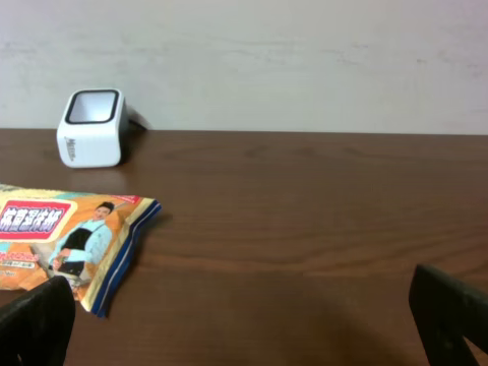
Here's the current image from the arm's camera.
Trimming one side off the image so that the printed snack pouch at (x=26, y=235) is cut out, which side goes, the right or left?
left
Which way should a virtual pan shift the view, right or left, so that the white barcode scanner drifts toward the centre?
left
Towing the white barcode scanner and the printed snack pouch away from the lens together, is the white barcode scanner the trailing one?
no
